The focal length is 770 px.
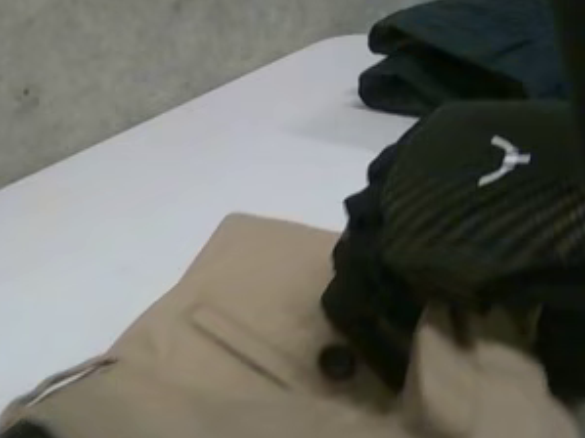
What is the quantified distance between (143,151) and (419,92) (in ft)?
0.87

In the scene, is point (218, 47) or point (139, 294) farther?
point (218, 47)

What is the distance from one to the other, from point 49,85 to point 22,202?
0.427 feet

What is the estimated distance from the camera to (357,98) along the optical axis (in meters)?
0.75

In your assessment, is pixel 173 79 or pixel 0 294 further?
pixel 173 79

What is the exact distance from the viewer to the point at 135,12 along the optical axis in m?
0.78

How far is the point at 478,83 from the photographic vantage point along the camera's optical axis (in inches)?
24.89

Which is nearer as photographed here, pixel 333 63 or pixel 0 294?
pixel 0 294

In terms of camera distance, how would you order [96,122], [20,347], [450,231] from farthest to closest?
[96,122], [20,347], [450,231]

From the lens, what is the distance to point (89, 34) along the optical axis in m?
0.75

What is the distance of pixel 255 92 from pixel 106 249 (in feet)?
1.11

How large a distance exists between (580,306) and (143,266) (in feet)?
1.06

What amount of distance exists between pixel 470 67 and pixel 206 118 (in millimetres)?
284

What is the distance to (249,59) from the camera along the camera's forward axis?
910 mm

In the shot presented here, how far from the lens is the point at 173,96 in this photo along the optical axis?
83.9cm

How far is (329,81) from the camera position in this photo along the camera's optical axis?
0.82 m

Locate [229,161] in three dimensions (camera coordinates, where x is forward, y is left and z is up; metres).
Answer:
(0.663, 0.055, 0.051)

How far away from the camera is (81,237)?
0.58 m

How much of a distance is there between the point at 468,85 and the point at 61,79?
15.24 inches

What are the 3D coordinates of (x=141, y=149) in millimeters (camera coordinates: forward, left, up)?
(735, 146, 68)

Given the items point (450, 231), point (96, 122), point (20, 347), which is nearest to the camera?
point (450, 231)

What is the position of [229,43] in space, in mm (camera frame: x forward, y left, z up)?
(882, 73, 205)

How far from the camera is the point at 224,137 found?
71.9 centimetres
